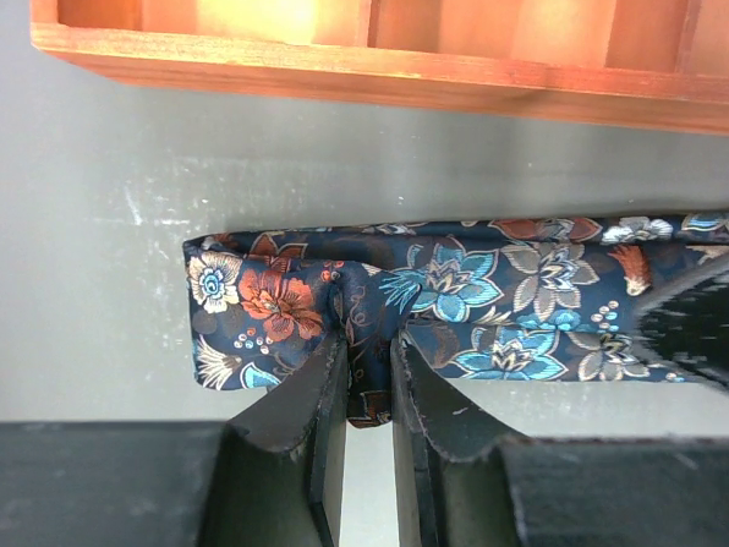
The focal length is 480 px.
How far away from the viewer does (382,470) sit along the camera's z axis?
7.80 inches

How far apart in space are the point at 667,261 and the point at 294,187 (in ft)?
0.443

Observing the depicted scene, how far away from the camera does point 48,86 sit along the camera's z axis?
0.586ft

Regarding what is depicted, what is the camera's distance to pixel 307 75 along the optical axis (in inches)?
5.33

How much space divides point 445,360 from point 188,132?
0.128 metres

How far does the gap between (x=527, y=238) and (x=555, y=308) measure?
2.7cm

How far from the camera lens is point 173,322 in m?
0.191

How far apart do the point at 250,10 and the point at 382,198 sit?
0.264 ft

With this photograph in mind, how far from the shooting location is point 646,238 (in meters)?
0.169

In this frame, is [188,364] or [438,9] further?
[188,364]

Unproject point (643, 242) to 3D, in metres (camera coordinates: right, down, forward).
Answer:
(0.099, -0.011, 0.168)

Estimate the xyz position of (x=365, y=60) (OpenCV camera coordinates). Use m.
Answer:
(0.000, -0.056, 0.125)

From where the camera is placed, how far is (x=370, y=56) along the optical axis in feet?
0.409

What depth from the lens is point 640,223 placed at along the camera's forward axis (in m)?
0.170

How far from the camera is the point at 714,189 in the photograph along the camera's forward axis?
0.173m

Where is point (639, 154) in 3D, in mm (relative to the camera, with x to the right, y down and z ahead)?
(100, -43, 173)

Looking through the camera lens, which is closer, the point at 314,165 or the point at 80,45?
the point at 80,45

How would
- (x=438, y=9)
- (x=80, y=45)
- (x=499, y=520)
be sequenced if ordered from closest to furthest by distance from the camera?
(x=499, y=520) → (x=80, y=45) → (x=438, y=9)

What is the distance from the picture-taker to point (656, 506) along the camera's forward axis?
3.0cm

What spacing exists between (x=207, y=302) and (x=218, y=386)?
0.030m

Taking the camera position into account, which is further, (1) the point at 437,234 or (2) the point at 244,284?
(1) the point at 437,234

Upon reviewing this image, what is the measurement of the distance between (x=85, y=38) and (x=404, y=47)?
0.098 m

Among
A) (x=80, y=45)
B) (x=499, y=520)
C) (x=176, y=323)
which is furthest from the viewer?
(x=176, y=323)
